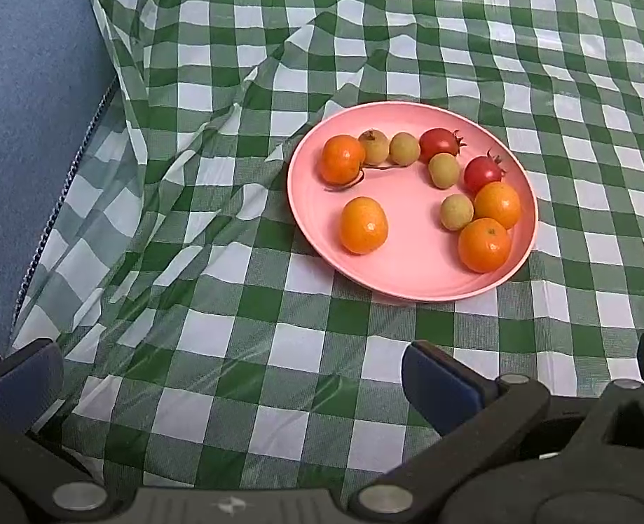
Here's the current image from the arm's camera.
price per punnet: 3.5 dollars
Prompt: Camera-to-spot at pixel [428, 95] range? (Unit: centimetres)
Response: roughly 48.4cm

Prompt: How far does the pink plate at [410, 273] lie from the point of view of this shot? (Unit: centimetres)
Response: roughly 37.1cm

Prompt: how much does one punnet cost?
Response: one punnet costs 3.5 dollars.

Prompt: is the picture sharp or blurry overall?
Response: it's mostly sharp, with the food and the checks easy to make out.

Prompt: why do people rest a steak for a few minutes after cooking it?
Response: resting helps the meat hold on to its juices when you cut it.

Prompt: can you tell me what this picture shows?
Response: a pink plate with small orange, red and greenish fruits sits on a green and white checked cloth, with dark gripper parts along the bottom edge.

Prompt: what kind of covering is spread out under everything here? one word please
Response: tablecloth

